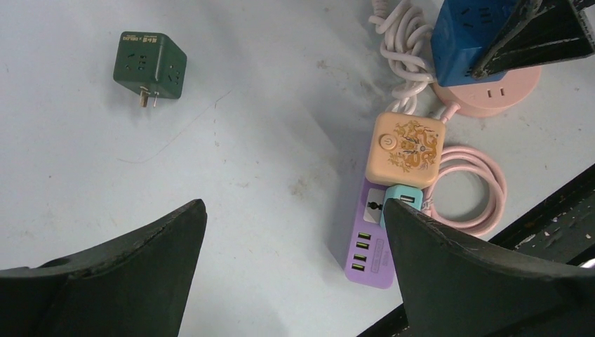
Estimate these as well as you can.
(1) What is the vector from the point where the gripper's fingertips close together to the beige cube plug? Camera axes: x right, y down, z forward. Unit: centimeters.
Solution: 9.2, -4.3, 9.8
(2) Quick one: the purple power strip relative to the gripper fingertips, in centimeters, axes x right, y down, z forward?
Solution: 7.0, 7.7, 14.7
